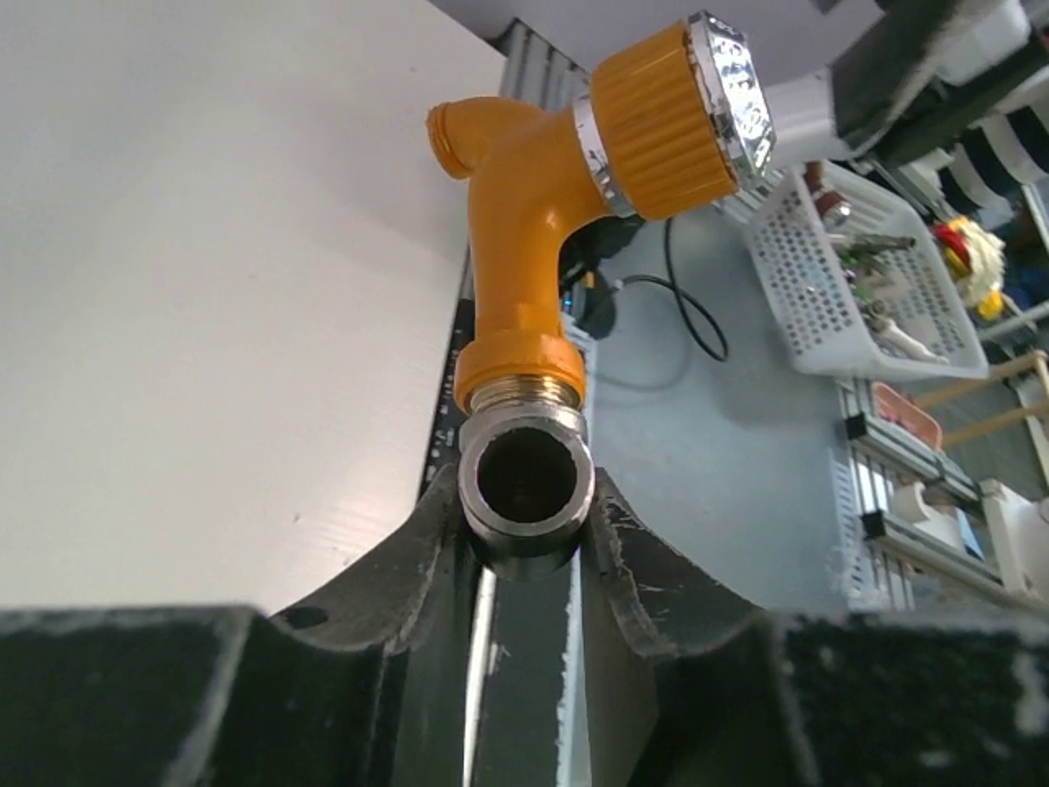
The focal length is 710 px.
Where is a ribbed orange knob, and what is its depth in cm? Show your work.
Location: (669, 168)
Endpoints: (632, 46), (683, 210)
Span in pixels = √((683 - 632)² + (210 - 46)²) = 172 px
True span ≈ 3.6 cm
Distance from the camera = focal length · true span / span in pixels = 710 · 3.6 / 172 = 14.9 cm
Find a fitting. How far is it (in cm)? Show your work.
Location: (525, 474)
Endpoints: (460, 489), (592, 464)
Span in pixels = √((592 - 460)² + (489 - 464)²) = 134 px
True span ≈ 2.4 cm
Distance from the camera = focal length · true span / span in pixels = 710 · 2.4 / 134 = 12.7 cm
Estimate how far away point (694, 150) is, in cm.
14.5
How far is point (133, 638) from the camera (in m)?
0.034
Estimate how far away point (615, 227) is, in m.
0.478
